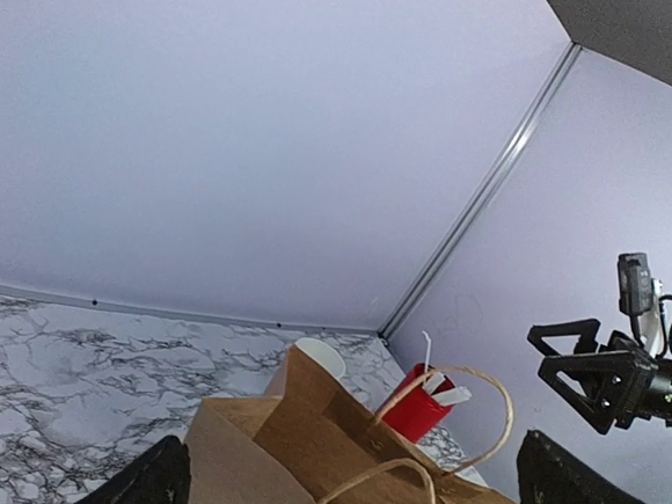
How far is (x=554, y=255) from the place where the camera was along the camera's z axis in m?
0.778

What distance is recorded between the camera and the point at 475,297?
0.916 m

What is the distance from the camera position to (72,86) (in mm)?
431

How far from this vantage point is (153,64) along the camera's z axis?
0.473 metres

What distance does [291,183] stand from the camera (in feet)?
2.286

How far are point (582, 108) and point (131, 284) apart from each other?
41.37 inches

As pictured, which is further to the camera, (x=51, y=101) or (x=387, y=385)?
(x=387, y=385)

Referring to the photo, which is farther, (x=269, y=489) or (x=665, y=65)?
(x=665, y=65)

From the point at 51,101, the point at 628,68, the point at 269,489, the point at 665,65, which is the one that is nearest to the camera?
the point at 269,489

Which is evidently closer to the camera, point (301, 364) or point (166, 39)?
point (301, 364)

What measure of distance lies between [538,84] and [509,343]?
0.638 m

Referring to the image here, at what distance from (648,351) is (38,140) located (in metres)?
0.770

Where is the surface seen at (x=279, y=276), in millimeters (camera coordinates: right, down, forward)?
(-117, 51, 810)

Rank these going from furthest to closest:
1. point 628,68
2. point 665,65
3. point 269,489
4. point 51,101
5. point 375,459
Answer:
point 628,68
point 665,65
point 51,101
point 375,459
point 269,489

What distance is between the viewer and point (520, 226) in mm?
856

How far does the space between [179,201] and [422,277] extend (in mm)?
660

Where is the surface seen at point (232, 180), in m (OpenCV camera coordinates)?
(-0.176, -0.121, 0.640)

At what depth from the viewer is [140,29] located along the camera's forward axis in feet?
1.427

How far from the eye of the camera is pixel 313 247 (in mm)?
808

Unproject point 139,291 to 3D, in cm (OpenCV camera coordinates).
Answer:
(-36.9, 7.3, 67.1)

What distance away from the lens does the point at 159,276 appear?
0.674 meters

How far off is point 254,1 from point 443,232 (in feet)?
2.313

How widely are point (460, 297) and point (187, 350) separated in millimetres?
656
